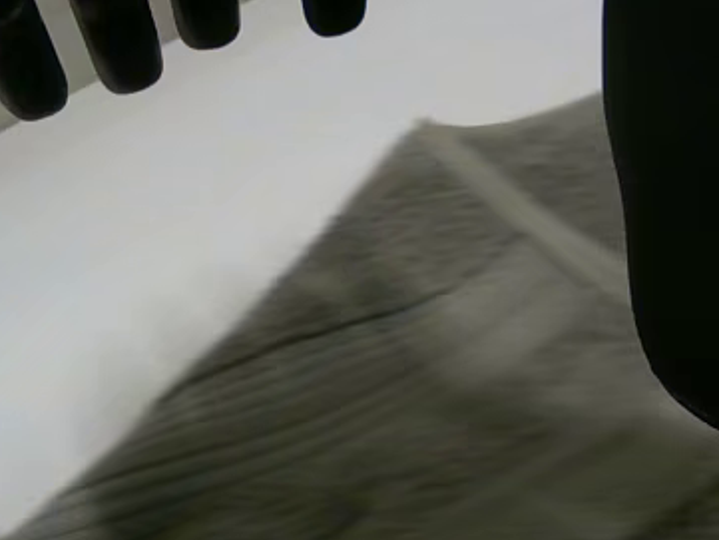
distance from camera to point 148,154 = 0.48 m
farther one between point 373,82 and point 64,132 = Point 64,132
greater camera distance (point 271,10, point 130,142) = Point 271,10
farther from viewpoint point 540,56 vs point 253,54 = Point 253,54
